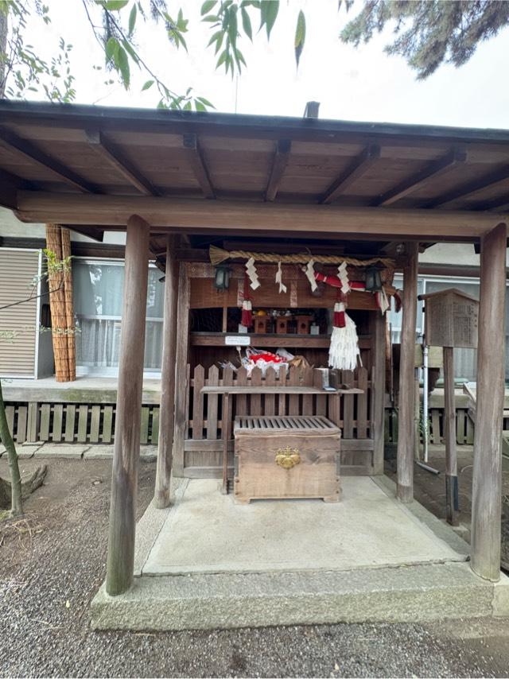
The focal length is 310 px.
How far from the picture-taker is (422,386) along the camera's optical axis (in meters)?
4.24

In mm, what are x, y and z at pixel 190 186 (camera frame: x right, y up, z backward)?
(-372, 890, -1779)

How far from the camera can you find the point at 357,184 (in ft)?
5.61

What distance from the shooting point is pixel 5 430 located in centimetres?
251

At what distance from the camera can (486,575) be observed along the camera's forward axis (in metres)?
1.83

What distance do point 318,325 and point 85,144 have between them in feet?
10.0

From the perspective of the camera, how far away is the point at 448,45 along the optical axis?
4.38 metres

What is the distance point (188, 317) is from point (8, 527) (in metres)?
2.35

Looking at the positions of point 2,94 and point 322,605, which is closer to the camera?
point 322,605

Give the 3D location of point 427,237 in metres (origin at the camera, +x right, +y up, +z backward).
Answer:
(1.24, 0.73, -2.20)

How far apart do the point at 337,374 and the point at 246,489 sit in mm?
1479

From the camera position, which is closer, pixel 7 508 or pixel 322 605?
pixel 322 605

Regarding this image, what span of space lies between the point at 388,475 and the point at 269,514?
5.58 ft

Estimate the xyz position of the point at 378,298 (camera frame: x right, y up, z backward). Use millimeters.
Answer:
(1314, 435, -3254)

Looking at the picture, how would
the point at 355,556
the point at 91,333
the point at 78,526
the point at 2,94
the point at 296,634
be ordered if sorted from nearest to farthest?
the point at 296,634 → the point at 355,556 → the point at 78,526 → the point at 2,94 → the point at 91,333

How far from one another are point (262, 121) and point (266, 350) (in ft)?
9.02

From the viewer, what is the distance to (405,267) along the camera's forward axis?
306cm

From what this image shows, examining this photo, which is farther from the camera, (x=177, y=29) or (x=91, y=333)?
(x=91, y=333)

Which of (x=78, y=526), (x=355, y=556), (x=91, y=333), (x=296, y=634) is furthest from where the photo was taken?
(x=91, y=333)

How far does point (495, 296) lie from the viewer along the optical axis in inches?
73.5

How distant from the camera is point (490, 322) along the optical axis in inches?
73.8

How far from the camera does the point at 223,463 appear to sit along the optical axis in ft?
9.94

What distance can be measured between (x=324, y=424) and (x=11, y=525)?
9.22 feet
